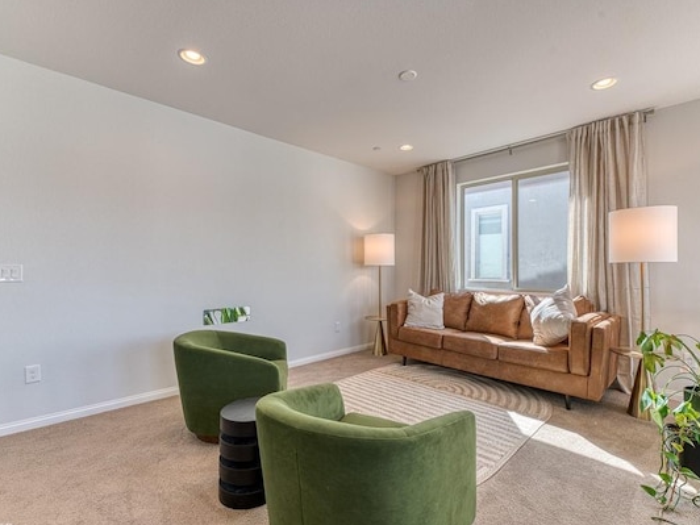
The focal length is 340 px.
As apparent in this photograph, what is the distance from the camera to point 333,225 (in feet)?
14.6

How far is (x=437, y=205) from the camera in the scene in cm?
462

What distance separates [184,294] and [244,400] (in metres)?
1.61

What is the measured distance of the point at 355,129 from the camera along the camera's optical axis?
352cm

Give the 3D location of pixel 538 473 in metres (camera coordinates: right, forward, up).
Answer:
(1.08, 1.90, -1.20)

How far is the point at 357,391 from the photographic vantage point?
3162 mm

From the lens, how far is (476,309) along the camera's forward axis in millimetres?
3823

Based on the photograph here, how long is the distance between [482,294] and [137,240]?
3566 mm

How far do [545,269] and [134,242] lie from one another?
4151mm

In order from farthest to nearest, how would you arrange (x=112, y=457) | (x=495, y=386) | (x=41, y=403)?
(x=495, y=386), (x=41, y=403), (x=112, y=457)

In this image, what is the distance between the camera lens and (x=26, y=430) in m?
2.47

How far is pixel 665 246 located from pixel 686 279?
0.82m

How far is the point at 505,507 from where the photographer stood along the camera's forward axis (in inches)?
64.2

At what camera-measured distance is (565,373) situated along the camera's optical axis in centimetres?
271

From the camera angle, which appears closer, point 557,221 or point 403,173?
point 557,221

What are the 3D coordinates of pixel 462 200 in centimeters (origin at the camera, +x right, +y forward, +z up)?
(154, 461, 84)

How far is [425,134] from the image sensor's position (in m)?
3.63

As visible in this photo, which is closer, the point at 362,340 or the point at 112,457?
the point at 112,457

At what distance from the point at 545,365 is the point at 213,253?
3179 millimetres

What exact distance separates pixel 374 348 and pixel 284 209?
2.18 meters

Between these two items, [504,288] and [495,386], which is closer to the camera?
[495,386]

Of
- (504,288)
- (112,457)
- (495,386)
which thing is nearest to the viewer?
(112,457)

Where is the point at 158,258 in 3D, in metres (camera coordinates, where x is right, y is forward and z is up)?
(-1.68, 3.07, 0.03)
